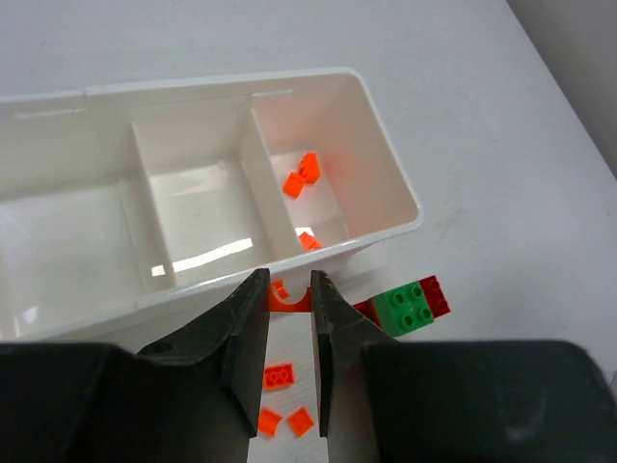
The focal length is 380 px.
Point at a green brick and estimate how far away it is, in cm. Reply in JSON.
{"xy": [401, 308], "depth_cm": 26.2}
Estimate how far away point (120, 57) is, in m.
0.35
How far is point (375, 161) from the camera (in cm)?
30.0
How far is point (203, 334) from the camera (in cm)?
8.4
